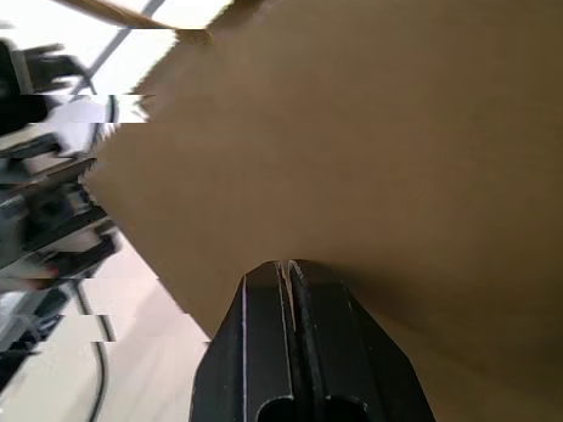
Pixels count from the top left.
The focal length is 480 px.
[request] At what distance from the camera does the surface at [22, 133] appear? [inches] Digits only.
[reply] 7.4
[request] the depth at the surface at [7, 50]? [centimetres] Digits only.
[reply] 18.8
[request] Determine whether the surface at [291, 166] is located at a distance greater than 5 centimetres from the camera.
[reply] Yes
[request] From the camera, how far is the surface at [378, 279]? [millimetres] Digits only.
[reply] 90
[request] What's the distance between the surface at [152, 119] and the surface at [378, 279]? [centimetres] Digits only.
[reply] 6.0
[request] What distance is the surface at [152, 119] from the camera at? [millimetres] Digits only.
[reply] 108
